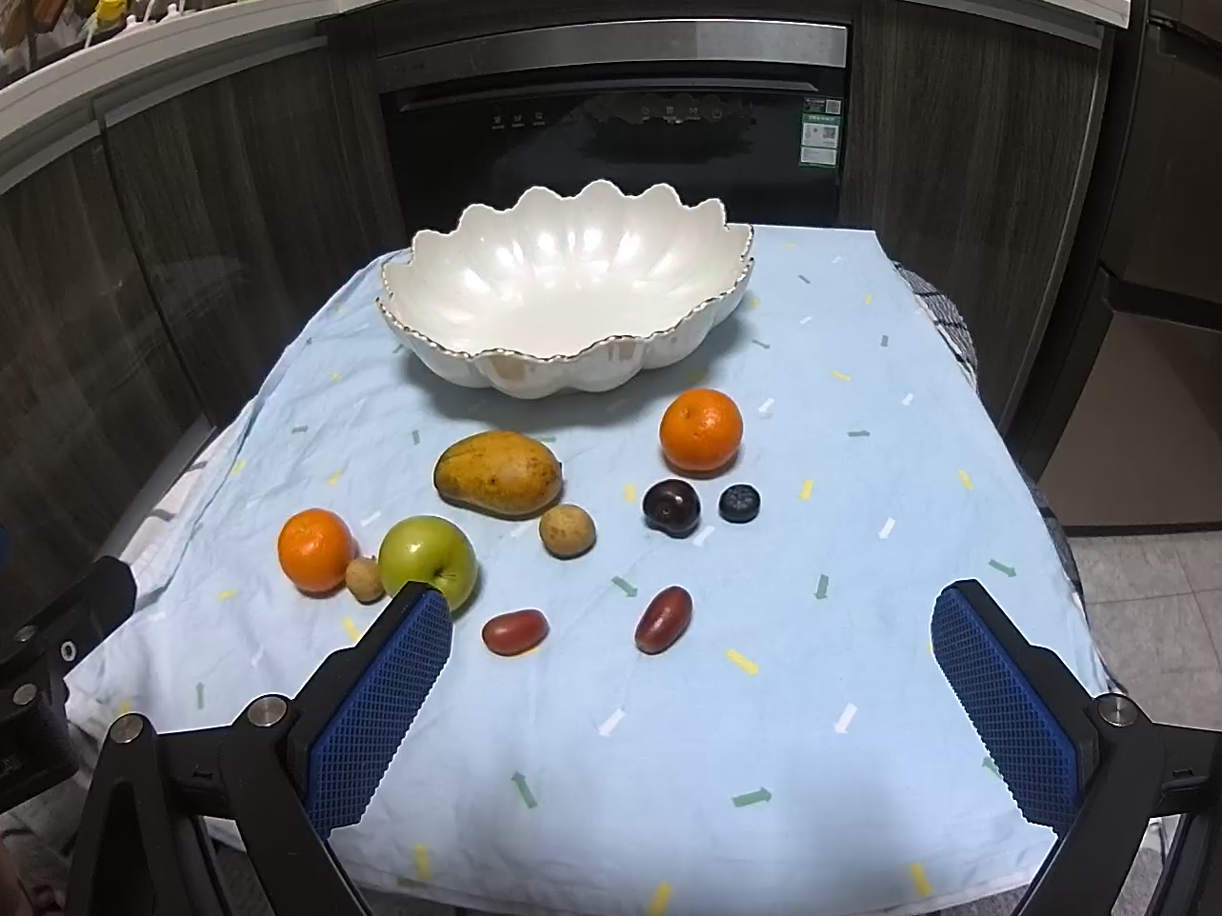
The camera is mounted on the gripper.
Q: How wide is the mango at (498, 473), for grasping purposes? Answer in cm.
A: 4.7 cm.
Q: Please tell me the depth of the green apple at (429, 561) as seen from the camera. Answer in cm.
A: 23.6 cm.
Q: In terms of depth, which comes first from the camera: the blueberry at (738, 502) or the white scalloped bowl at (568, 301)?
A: The blueberry.
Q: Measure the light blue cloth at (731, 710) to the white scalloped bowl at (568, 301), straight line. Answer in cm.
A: 35.3 cm.
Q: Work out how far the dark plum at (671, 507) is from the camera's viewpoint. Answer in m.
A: 0.288 m.
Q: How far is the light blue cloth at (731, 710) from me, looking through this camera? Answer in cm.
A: 22.0 cm.
